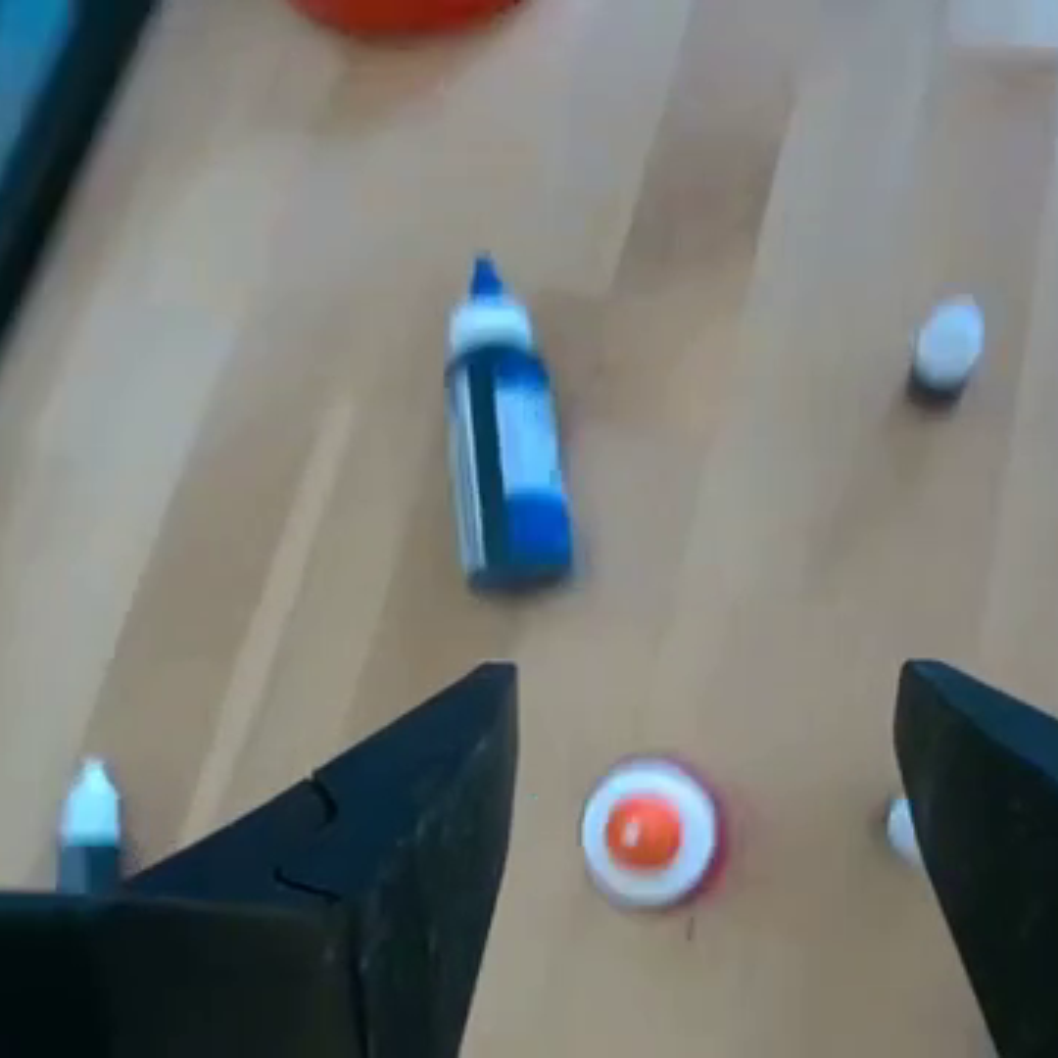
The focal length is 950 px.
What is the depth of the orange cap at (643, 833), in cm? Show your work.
True size ≈ 1.4 cm
Edges: (643, 794), (643, 868)
Apparent size = 868 - 794 = 74 px
Depth = focal length × true size / apparent size = 950 × 1.4 / 74 = 18.0 cm
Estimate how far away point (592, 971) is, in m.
0.277
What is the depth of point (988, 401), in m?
0.307
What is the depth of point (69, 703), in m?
0.330
